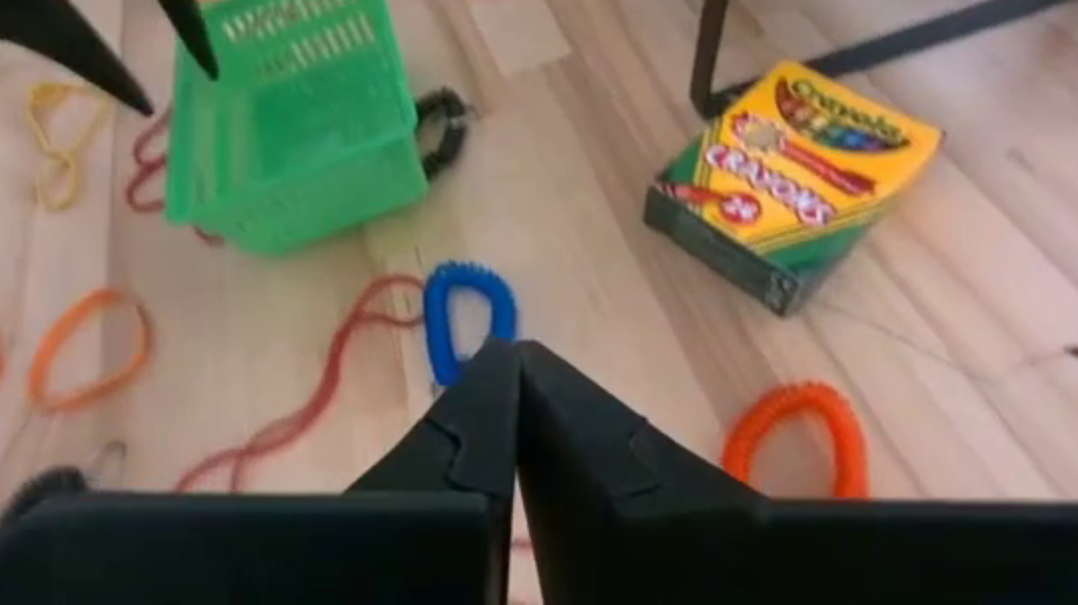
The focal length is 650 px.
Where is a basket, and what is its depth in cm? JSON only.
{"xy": [288, 192], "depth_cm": 27.3}
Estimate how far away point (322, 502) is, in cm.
3.5
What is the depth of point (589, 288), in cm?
27.9
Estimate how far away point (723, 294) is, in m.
0.266
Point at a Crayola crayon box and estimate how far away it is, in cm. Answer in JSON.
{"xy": [789, 178], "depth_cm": 25.8}
